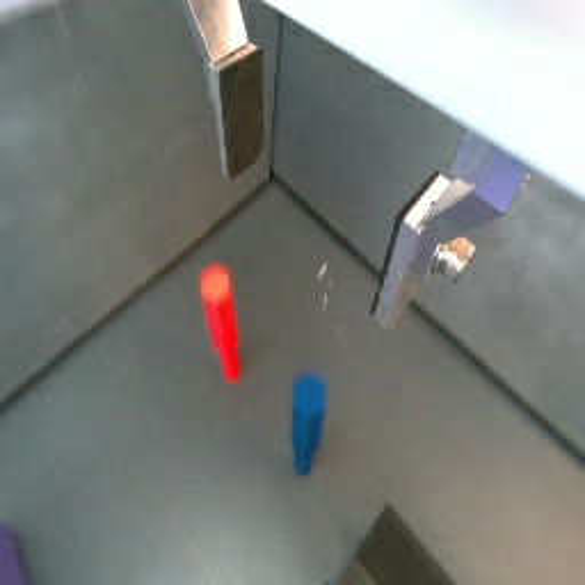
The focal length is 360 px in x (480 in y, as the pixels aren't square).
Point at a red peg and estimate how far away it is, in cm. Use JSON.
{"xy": [213, 282], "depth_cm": 25.1}
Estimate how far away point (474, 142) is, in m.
0.09
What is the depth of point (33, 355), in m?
0.32
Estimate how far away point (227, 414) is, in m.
0.31
